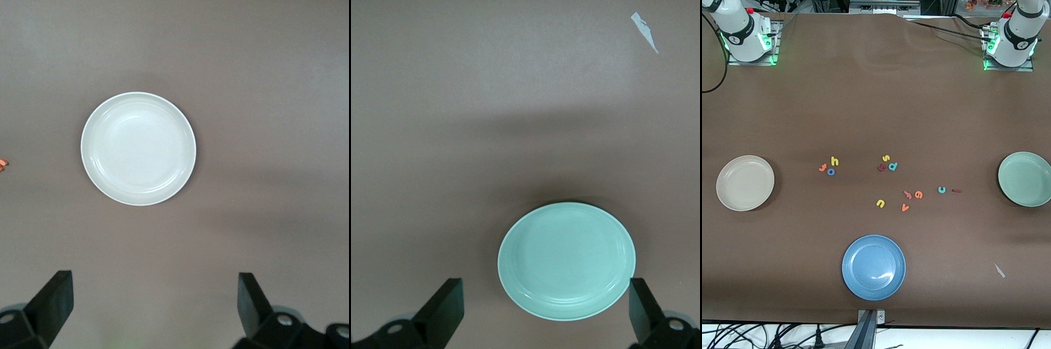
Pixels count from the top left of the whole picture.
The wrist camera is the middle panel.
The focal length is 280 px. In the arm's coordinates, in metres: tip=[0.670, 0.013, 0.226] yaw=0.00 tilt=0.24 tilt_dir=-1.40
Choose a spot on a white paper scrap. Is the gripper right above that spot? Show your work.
White paper scrap: at (644, 33)
Spot straight below the gripper: (549, 168)
Offset right in the image ~ 0.120 m
Offset up in the image ~ 0.167 m
Image right, in the arm's axes = (cos(yaw), sin(yaw)) = (cos(0.00), sin(0.00)) = (1.000, 0.000)
Image up, in the arm's axes = (-sin(yaw), cos(yaw)) = (0.000, 1.000)
Move = offset right * image right + offset up * image up = 0.120 * (1.000, 0.000) + 0.167 * (0.000, 1.000) = (0.120, 0.167) m
Goal = tip + move = (0.670, 0.013) + (0.120, 0.167) = (0.790, 0.180) m
Distance to move = sqrt(0.120**2 + 0.167**2) = 0.206 m
Lined up (within 0.02 m)? 0.206 >= 0.02, so no
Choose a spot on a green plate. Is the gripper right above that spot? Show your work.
Green plate: at (567, 260)
Spot straight below the gripper: (549, 168)
Offset right in the image ~ 0.023 m
Offset up in the image ~ -0.142 m
Image right, in the arm's axes = (cos(yaw), sin(yaw)) = (cos(0.00), sin(0.00)) = (1.000, 0.000)
Image up, in the arm's axes = (-sin(yaw), cos(yaw)) = (0.000, 1.000)
Move = offset right * image right + offset up * image up = 0.023 * (1.000, 0.000) + (-0.142) * (0.000, 1.000) = (0.023, -0.142) m
Goal = tip + move = (0.670, 0.013) + (0.023, -0.142) = (0.693, -0.129) m
Distance to move = sqrt(0.023**2 + (-0.142)**2) = 0.144 m
Lined up (within 0.02 m)? 0.144 >= 0.02, so no
